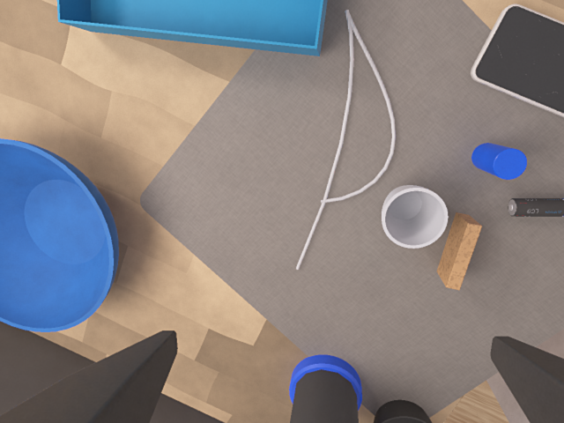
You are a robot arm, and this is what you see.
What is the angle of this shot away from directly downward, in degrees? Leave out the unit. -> 18
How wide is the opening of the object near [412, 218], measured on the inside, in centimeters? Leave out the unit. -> 5.2
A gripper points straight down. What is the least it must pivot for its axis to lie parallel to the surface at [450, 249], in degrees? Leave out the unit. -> 0
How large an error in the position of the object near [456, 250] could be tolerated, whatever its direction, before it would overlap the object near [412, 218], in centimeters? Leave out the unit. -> 2.7
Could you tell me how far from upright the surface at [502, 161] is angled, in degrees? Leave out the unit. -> 90
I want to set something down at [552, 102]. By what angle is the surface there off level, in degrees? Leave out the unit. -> 0
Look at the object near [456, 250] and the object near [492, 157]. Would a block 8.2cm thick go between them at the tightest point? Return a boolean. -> false
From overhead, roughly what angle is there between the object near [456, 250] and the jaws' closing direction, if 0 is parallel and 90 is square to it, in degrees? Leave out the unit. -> 79
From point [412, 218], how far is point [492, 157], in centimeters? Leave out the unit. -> 9.7
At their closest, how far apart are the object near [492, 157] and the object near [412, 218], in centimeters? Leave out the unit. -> 4.9
